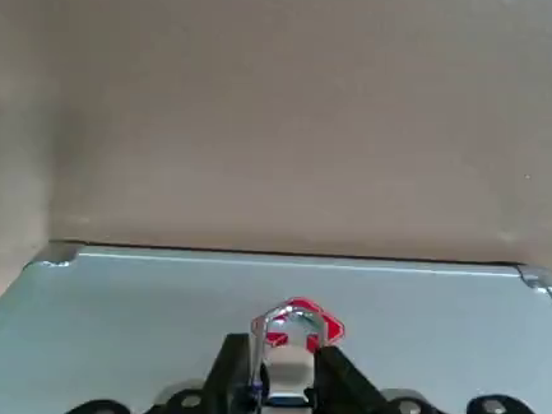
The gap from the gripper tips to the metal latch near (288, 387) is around 0.8 centimetres.
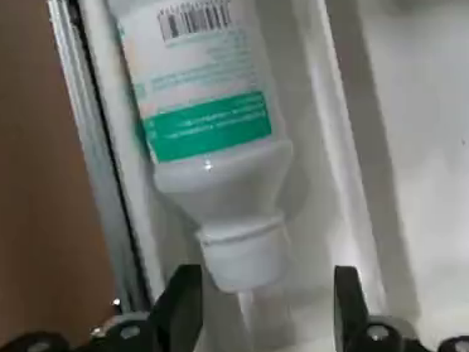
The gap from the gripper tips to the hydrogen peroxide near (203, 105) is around 6.2 centimetres.
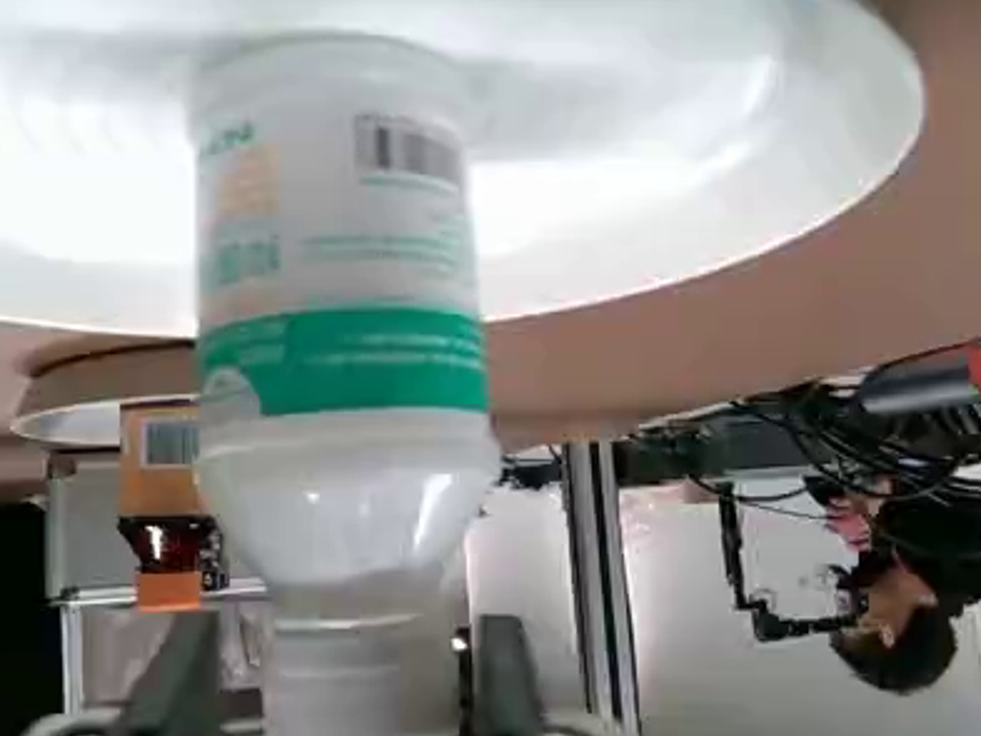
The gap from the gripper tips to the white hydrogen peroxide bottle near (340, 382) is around 5.2 centimetres.
